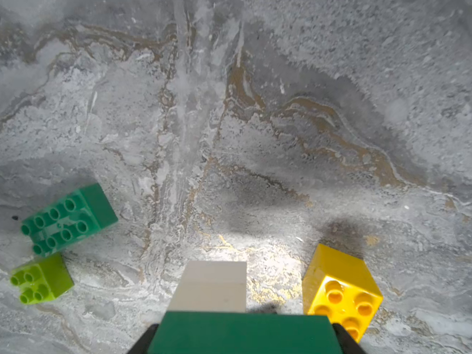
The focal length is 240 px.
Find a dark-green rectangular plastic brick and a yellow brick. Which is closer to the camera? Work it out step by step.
Dark-green rectangular plastic brick: at (81, 214), depth ≈ 17.2 cm
Yellow brick: at (342, 294), depth ≈ 13.1 cm
Depths: 13.1 < 17.2
Closer to the camera: yellow brick
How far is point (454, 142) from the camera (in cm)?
13.7
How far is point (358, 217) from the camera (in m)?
0.16
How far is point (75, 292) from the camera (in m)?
0.21
